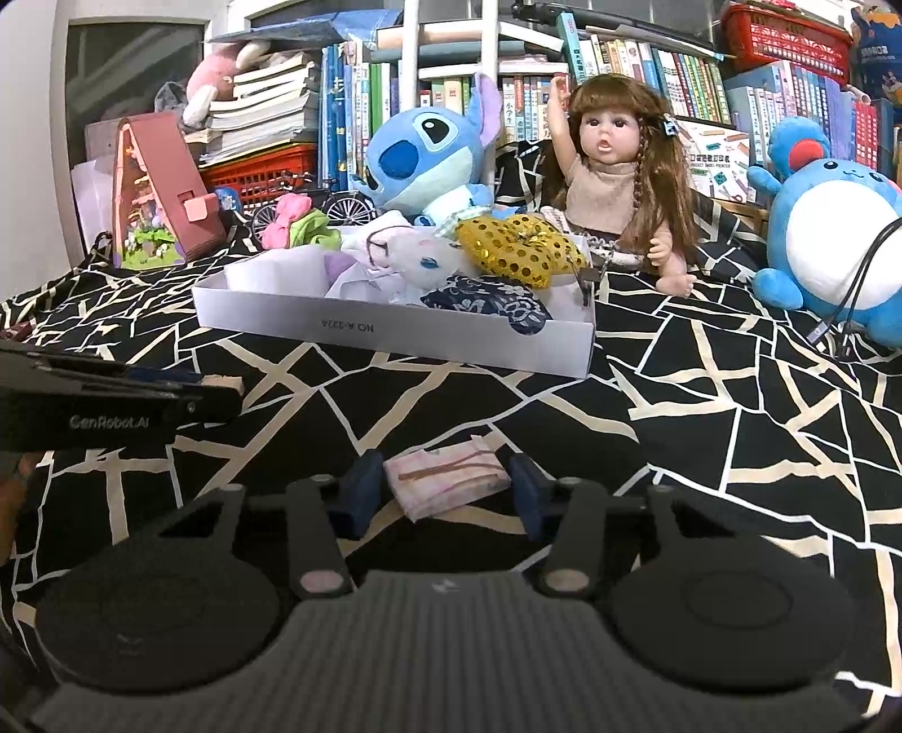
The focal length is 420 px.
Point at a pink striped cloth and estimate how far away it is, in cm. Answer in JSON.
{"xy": [430, 482], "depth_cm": 15.5}
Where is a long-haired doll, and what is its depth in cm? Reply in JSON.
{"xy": [618, 169], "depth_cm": 38.2}
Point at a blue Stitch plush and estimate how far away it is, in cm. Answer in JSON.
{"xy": [424, 159], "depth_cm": 41.5}
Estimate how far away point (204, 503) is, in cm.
8.1
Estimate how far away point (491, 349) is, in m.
0.243
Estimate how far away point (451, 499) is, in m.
0.153
